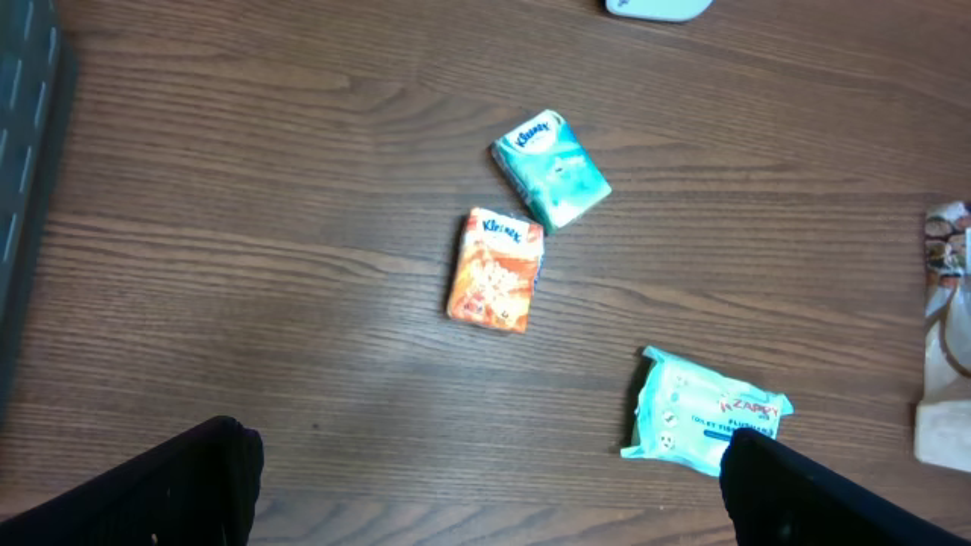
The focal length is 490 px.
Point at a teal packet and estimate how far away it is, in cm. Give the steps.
Position in the image: (695, 404)
Edge pixels: (698, 470), (720, 375)
Size in pixels = sqrt((720 - 698)^2 + (470 - 375)^2) = 98 px
Actual size: about 6.7 cm
Depth = focal length * actual size / size in pixels = 490 * 6.7 / 98 = 33.5 cm
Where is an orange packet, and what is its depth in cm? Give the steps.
Position in the image: (501, 252)
Edge pixels: (484, 324), (509, 217)
Size in pixels = sqrt((509 - 484)^2 + (324 - 217)^2) = 110 px
Actual size: about 7.2 cm
Depth = focal length * actual size / size in pixels = 490 * 7.2 / 110 = 32.1 cm
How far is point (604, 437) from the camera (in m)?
0.351
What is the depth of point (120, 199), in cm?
30.1
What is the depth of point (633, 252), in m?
0.374
